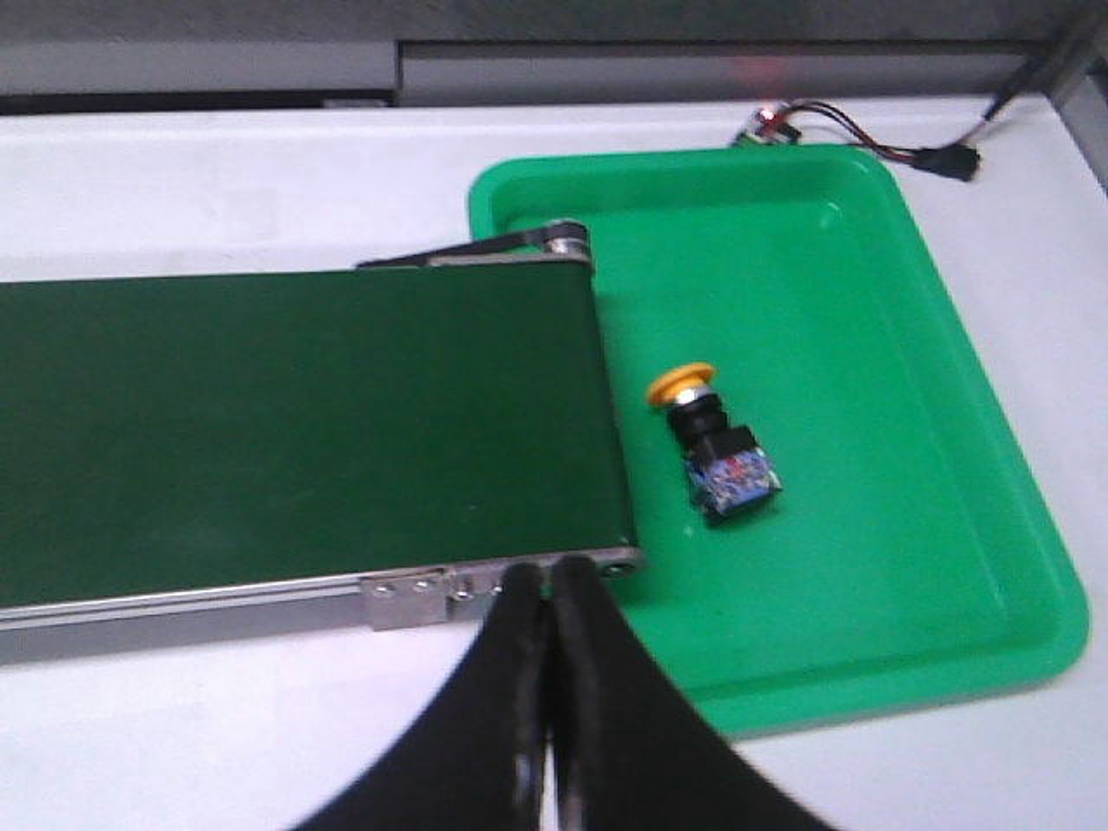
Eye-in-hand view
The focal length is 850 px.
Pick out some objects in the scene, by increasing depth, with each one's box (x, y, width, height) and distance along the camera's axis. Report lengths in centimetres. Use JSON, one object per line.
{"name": "dark green board", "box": [0, 261, 634, 348], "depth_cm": 34.5}
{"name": "green tray", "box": [471, 145, 616, 589], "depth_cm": 42.6}
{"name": "black cable connector", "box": [911, 142, 69, 40], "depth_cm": 57.0}

